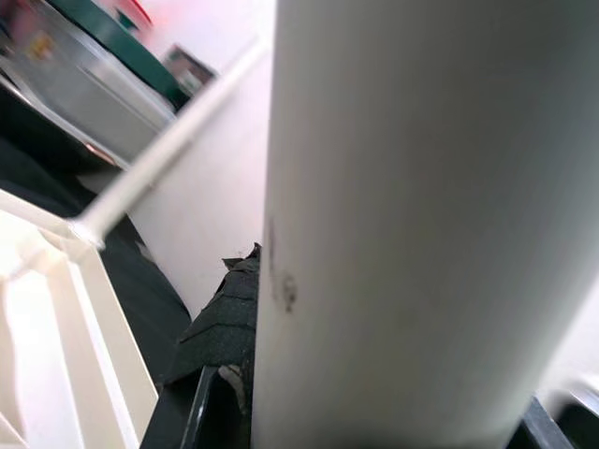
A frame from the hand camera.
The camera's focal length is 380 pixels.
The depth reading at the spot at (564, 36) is 3.6 centimeters.
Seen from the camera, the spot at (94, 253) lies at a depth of 48.2 centimeters.
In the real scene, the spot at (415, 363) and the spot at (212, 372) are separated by 3.4 centimeters, point to point.
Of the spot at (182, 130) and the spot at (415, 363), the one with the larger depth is the spot at (182, 130).
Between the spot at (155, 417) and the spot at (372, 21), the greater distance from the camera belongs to the spot at (155, 417).
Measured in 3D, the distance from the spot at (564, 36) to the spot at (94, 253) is 53.4 centimeters.
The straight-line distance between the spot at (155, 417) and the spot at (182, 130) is 49.0 centimeters.
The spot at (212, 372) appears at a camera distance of 6.5 centimeters.
